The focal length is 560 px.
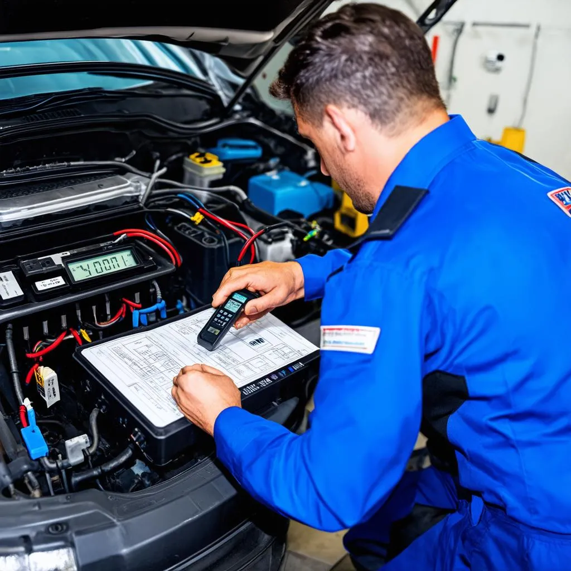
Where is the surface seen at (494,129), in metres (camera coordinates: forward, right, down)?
(3.20, 1.20, -0.90)

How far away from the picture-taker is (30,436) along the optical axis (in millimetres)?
1057

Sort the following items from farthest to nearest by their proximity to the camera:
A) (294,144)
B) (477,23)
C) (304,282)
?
1. (477,23)
2. (294,144)
3. (304,282)

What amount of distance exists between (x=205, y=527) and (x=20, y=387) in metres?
0.49

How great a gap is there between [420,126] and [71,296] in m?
0.83

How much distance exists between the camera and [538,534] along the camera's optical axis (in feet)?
3.50

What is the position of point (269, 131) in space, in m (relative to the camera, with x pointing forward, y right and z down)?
(2.19, -0.06, -0.60)

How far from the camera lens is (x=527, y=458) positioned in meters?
1.00

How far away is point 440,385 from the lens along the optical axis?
1.01m

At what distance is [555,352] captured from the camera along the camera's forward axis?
0.96 m

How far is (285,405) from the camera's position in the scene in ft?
4.15

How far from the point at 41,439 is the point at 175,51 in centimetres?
166

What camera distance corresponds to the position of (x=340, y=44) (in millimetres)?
941

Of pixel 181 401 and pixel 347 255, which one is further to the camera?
pixel 347 255

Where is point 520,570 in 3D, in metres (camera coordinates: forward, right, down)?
(1.09, 0.46, 0.55)

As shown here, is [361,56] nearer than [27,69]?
Yes

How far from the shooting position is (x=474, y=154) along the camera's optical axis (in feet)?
3.47

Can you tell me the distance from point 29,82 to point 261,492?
142 centimetres

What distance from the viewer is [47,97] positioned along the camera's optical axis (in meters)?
1.62

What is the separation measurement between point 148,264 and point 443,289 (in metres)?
0.77

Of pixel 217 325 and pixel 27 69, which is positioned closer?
pixel 217 325

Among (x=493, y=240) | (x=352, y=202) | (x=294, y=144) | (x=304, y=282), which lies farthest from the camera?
(x=294, y=144)

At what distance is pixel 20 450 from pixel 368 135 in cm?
85
